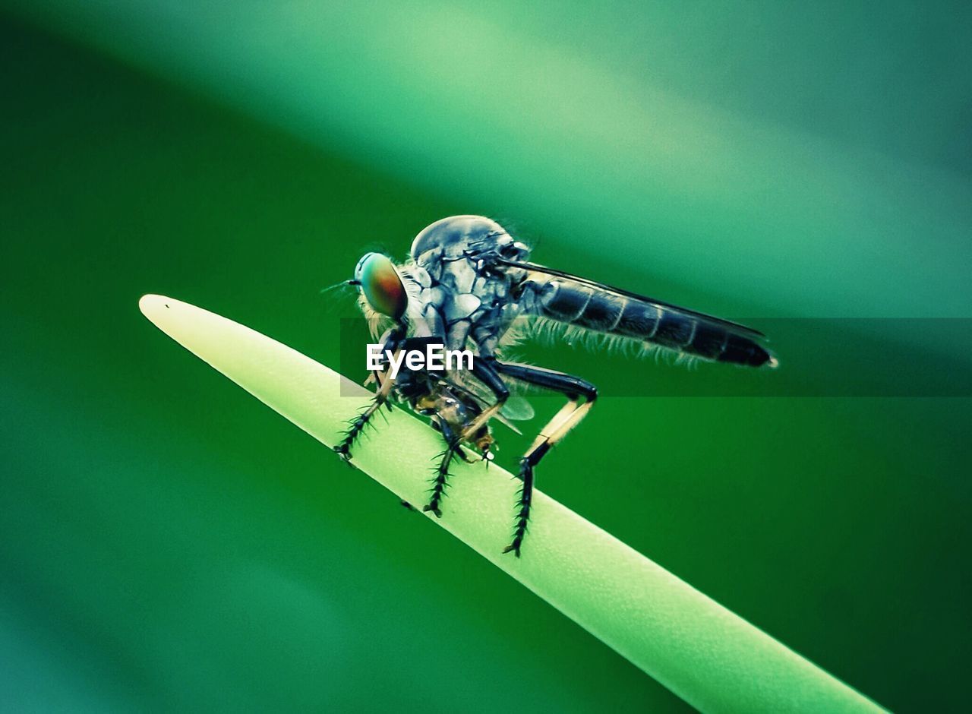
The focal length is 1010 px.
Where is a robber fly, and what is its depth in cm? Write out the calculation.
Pixel: (491, 317)
Edge pixels: (374, 333), (774, 360)
Apparent size = sqrt((774 - 374)^2 + (360 - 333)^2) = 401 px
Real size: about 1.7 cm
Distance from the camera = focal length * real size / apparent size = 1010 * 1.7 / 401 = 4.3 cm
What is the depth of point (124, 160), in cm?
4.3
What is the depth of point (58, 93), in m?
0.04
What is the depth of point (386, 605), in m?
0.04
